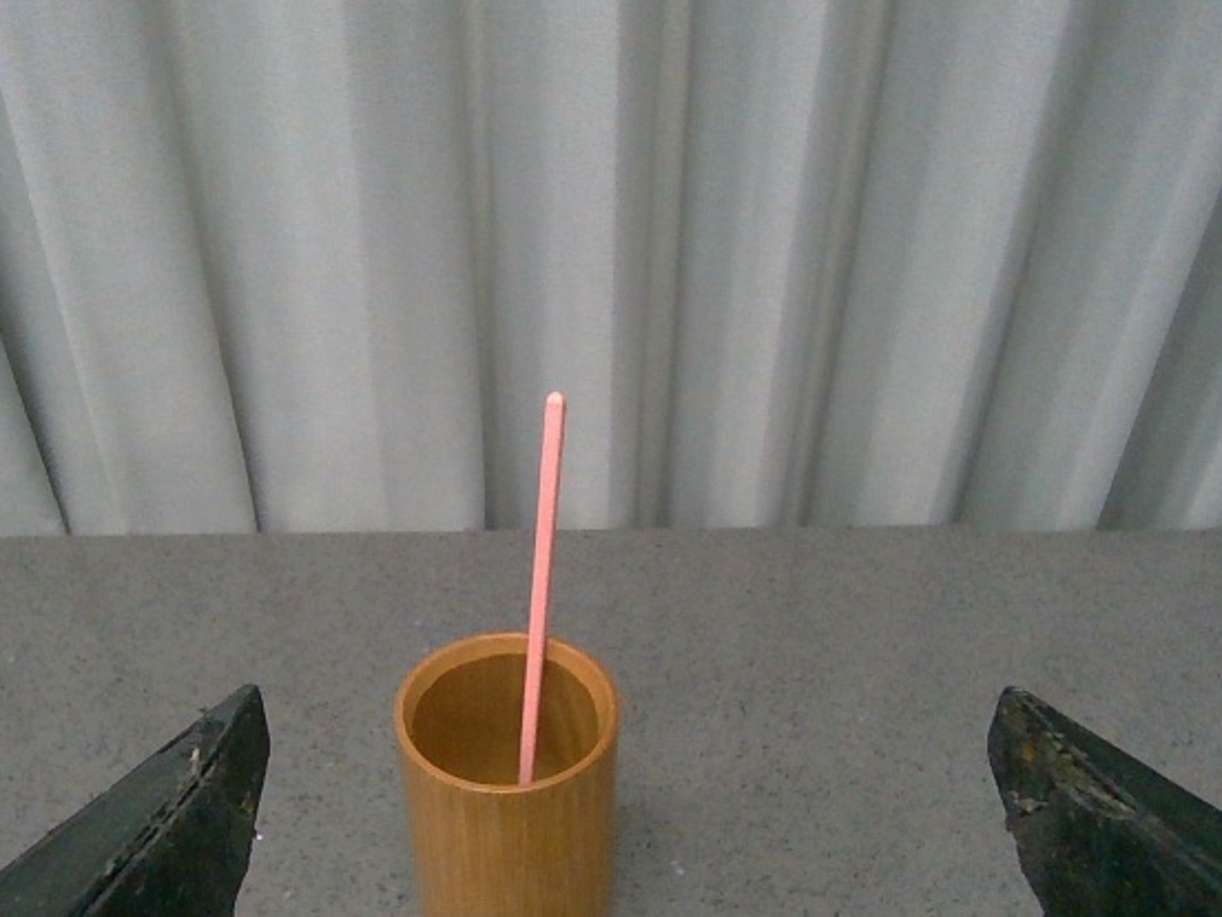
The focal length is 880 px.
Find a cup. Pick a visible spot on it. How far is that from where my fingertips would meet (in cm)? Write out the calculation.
Where the fingertips would meet: at (608, 709), depth ≈ 10.0 cm
Cup: at (510, 856), depth ≈ 29.8 cm
Forward = object depth - fingertip depth = 29.8 - 10.0 = 19.8 cm
Right of the fingertips ≈ -1.8 cm
Down from the fingertips ≈ 9.4 cm
Straight-line distance = √(forward² + right² + down²) = √(19.8² + (-1.8)² + 9.4²) = 22.0 cm
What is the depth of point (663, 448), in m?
0.687
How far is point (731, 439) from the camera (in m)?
0.649
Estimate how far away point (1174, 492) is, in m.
0.671
